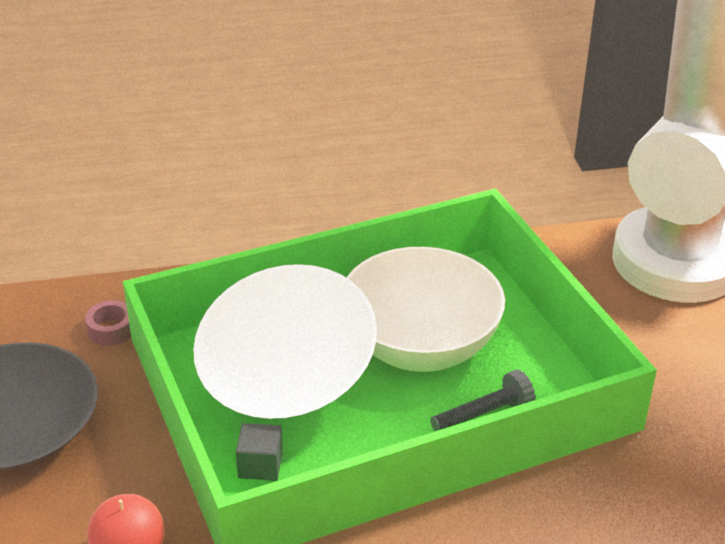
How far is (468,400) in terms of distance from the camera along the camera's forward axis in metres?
1.115

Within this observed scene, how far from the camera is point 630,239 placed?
1257 millimetres

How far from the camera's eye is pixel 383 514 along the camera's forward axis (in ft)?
3.315

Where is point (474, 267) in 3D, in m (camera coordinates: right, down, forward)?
(0.111, -0.005, 1.182)

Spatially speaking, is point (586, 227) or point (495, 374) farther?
point (586, 227)

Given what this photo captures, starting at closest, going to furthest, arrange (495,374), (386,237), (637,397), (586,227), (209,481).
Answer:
1. (209,481)
2. (637,397)
3. (495,374)
4. (386,237)
5. (586,227)

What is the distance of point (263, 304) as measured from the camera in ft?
3.731

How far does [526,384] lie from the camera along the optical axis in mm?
1082

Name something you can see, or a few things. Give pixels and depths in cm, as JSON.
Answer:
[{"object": "cube", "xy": [259, 452], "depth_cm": 101.7}]

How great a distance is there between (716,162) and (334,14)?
8.572 feet

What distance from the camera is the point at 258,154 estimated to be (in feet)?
9.880

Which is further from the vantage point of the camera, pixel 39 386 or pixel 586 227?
pixel 586 227

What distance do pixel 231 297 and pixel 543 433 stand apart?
31.8 cm

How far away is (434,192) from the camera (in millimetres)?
2885

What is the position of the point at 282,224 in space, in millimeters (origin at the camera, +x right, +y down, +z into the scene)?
(-187, -110, 2780)

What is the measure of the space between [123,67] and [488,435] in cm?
257.5

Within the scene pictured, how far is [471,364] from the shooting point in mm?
1154

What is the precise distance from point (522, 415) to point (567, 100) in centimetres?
233.1
